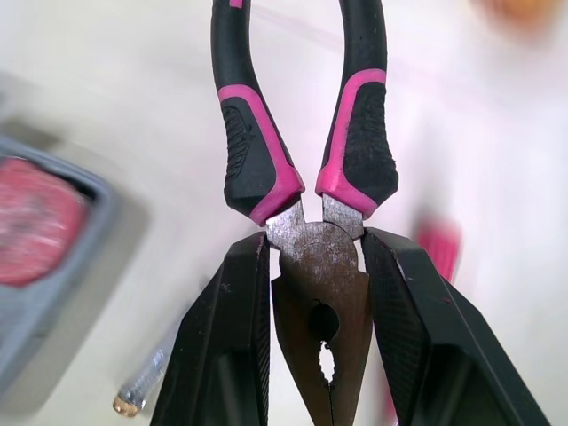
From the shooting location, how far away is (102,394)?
161 mm

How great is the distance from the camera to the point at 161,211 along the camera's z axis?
7.73 inches

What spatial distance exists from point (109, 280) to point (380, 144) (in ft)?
0.51

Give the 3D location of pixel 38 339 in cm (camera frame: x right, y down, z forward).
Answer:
(-11.4, 5.8, 15.8)

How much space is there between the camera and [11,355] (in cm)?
15.5

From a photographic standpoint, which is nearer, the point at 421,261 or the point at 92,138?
the point at 421,261

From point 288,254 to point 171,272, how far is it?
11.5cm

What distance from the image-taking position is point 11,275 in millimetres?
161

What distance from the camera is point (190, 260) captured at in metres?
0.19

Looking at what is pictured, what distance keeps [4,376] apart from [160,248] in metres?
0.09

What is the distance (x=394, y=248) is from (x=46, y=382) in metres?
0.17

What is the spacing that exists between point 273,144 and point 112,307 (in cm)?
13.8

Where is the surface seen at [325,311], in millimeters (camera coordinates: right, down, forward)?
(10, 25, 89)

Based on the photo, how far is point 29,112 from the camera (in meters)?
0.21

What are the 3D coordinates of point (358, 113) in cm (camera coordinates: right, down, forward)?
(1.9, -2.7, 9.2)

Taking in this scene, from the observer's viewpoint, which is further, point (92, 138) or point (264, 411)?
point (92, 138)

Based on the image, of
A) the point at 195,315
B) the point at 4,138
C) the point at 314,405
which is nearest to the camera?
the point at 195,315

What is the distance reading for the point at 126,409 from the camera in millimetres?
160

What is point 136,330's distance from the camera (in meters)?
0.17

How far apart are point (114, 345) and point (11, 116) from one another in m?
0.15

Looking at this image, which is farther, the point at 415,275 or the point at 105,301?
the point at 105,301

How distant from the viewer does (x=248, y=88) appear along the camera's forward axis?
0.09m

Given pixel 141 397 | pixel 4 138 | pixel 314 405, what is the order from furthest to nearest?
1. pixel 4 138
2. pixel 141 397
3. pixel 314 405
